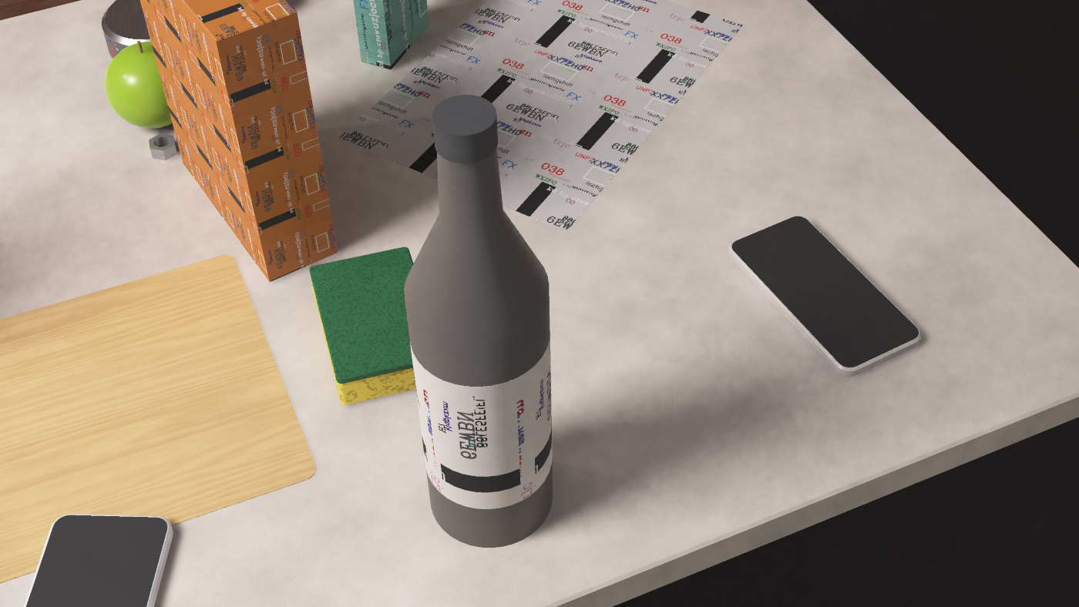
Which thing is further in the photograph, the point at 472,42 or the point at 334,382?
the point at 472,42

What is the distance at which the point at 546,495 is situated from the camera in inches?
33.32

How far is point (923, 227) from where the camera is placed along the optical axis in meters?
1.03

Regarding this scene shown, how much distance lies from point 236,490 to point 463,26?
0.50 metres

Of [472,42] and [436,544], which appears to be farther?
[472,42]

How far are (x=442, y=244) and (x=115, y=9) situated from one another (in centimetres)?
61.0

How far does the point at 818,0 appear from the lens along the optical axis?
110.90 inches

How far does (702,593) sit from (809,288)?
986 mm

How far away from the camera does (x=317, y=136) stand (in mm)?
946

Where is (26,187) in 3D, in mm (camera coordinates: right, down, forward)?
(-393, -89, 1081)

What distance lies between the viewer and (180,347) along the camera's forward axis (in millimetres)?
964

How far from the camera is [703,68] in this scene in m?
1.17

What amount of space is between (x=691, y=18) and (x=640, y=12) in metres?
0.04

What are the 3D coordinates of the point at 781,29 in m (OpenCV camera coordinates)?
(0.207, -0.234, 1.204)

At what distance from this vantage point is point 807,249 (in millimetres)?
1008

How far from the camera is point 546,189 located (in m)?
1.07

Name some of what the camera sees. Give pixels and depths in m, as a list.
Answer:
- nut [163, 146]: 1.096 m
- sponge [366, 323]: 0.938 m

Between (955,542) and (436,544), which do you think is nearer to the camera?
(436,544)
